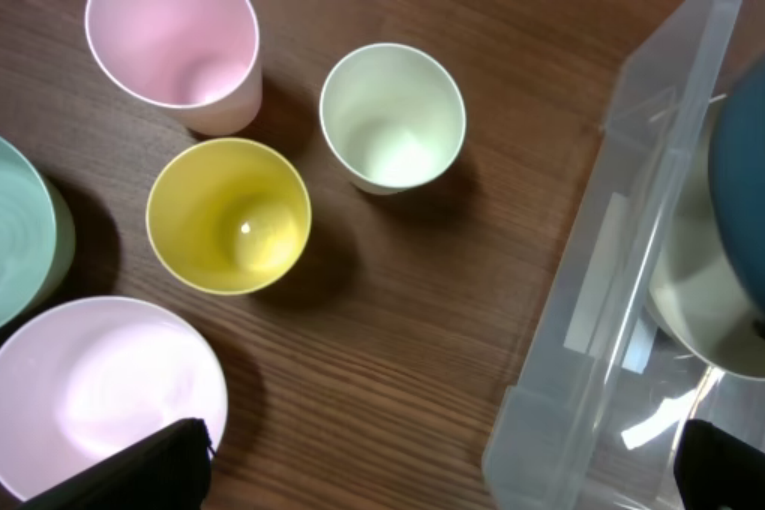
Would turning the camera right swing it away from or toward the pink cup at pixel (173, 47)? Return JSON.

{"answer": "away from"}

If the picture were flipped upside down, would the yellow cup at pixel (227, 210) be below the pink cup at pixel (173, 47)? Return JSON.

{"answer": "no"}

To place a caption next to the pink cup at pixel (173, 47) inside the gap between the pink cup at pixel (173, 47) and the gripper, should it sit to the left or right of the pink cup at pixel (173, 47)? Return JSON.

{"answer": "right"}

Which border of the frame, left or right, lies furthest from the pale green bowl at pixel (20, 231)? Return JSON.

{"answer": "right"}

